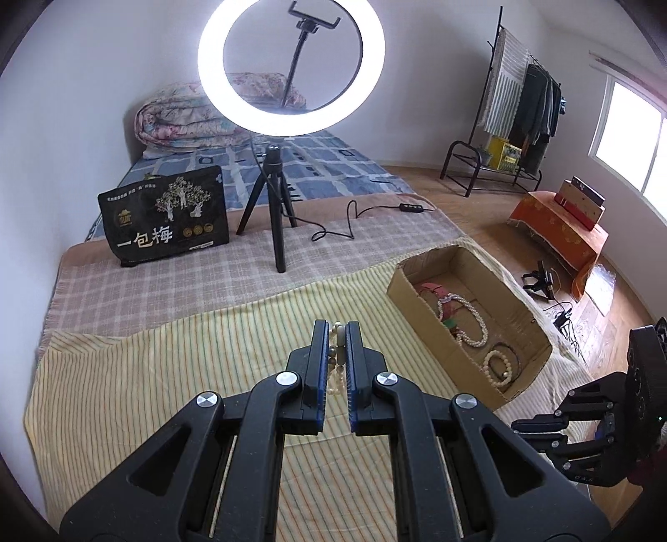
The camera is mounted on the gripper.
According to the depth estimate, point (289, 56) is 111 centimetres from the camera.
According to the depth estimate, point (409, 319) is 36 centimetres from the camera.
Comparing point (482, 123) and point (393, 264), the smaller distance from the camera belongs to point (393, 264).
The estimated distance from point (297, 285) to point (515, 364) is 38 centimetres.
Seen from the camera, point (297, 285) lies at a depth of 39 centimetres.
